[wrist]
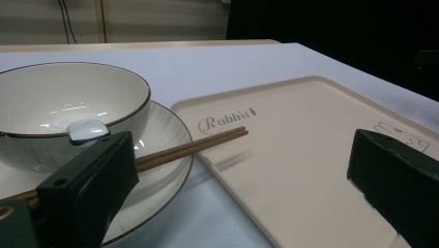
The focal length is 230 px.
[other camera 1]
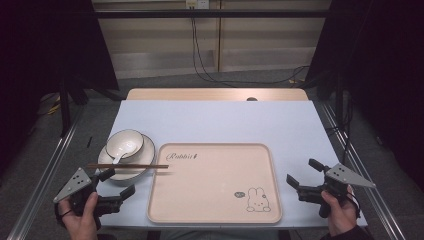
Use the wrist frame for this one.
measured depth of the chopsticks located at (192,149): 0.19 metres
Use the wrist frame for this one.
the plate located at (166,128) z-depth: 0.24 metres
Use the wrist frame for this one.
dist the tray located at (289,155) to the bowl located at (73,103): 0.23 metres
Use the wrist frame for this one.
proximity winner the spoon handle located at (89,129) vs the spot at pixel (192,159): The spoon handle located at (89,129)
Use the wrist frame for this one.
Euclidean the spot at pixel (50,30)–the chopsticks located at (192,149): 1.50 metres
